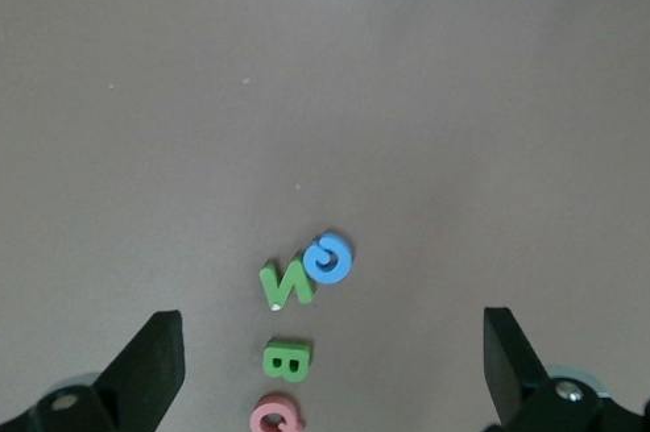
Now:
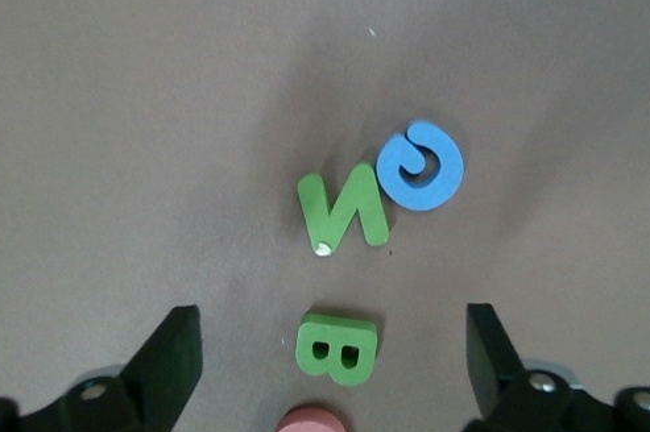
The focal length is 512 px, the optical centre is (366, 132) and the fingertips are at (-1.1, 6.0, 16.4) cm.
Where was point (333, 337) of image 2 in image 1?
[284, 355]
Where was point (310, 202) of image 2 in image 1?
[267, 281]
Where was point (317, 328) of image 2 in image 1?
[274, 350]
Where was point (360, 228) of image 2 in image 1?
[296, 294]
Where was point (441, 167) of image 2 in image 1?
[338, 261]
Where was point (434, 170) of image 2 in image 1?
[334, 262]
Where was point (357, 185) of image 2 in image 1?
[293, 271]
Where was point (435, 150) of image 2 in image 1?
[335, 252]
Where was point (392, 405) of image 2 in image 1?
[321, 391]
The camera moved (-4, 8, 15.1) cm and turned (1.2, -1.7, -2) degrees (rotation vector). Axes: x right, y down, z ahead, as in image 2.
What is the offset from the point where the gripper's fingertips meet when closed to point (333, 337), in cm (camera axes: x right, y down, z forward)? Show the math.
Same point in image 1: (284, 355)
Lens distortion: too large to triangulate
Depth by eye ≈ 20.1 cm
Right of the camera = (x - centre x) * depth / focal length = (333 - 366) * 20.1 / 512 = -1.3 cm
Down from the camera = (y - centre y) * depth / focal length = (337 - 132) * 20.1 / 512 = 8.0 cm
From the fingertips = (right, down, depth) - fingertips = (-1.3, 8.0, 20.1) - (-1.1, 6.0, 16.4) = (-0.2, 2.0, 3.7) cm
Between the fingers? no
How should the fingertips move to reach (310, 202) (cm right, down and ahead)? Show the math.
Same point in image 1: (267, 281)
Lens distortion: small
Corrected for the turn = (267, 281) rotated by (-1.2, 1.7, 2) degrees = (277, 289)
Parallax in y = 289 - 202 = 87 px
Pixels from centre = 289 - 132 = 157 px
Depth = (focal length * move down - pixels from centre * move ahead) / parallax = (512 * 8 - 157 * 15.1) / 87 = (4096 - 2370.7) / 87 = 1725.3 / 87 = 19.8 cm
Right of the camera = (x - centre x) * depth / focal length = (310 - 366) * 19.8 / 512 = -2.2 cm
Down from the camera = (y - centre y) * depth / focal length = (202 - 132) * 19.8 / 512 = 2.7 cm
From the fingertips = (right, down, depth) - fingertips = (-2.2, 2.7, 19.8) - (-1.1, 6.0, 16.4) = (-1.1, -3.3, 3.4) cm
Between the fingers? no
